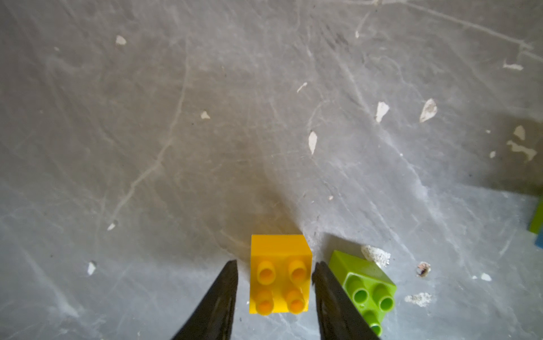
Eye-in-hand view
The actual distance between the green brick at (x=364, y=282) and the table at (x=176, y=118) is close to 5 inches.
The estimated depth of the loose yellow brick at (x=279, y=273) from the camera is 4 inches.
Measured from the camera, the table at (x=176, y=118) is 4 inches away.
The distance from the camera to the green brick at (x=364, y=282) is 4 inches.
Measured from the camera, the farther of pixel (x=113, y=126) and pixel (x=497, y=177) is pixel (x=497, y=177).
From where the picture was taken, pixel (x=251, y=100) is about 4 inches away.
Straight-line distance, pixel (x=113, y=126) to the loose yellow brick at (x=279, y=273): 4 inches.
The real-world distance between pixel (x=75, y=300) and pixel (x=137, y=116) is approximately 4 inches.
